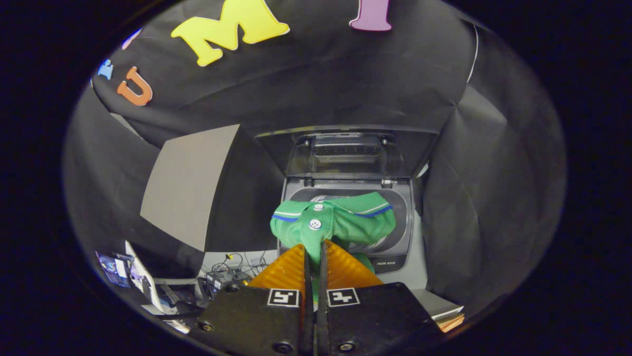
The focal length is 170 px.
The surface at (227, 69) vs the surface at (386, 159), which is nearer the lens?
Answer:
the surface at (386, 159)
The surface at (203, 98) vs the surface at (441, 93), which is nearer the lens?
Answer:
the surface at (441, 93)
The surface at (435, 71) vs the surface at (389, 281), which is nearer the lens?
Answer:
the surface at (435, 71)
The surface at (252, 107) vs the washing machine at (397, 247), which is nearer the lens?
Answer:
the washing machine at (397, 247)
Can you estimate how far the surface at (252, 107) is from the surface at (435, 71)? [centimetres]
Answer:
about 78.8 centimeters
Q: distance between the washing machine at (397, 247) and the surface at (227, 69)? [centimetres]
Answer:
about 87.9 centimeters
